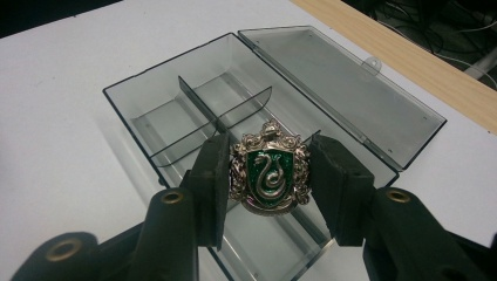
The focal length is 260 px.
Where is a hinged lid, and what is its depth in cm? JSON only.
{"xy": [382, 115], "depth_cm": 24.2}
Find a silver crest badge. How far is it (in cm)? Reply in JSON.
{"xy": [270, 162], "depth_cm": 8.5}
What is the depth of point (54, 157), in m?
0.21
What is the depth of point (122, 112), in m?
0.22
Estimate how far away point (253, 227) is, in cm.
18.2
